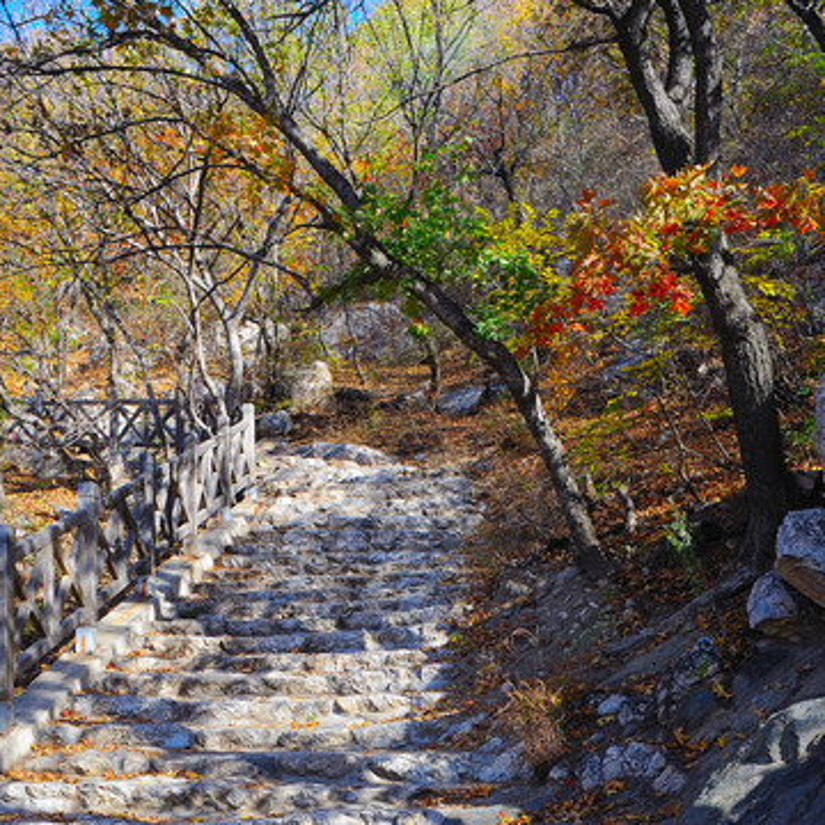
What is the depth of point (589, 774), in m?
4.266
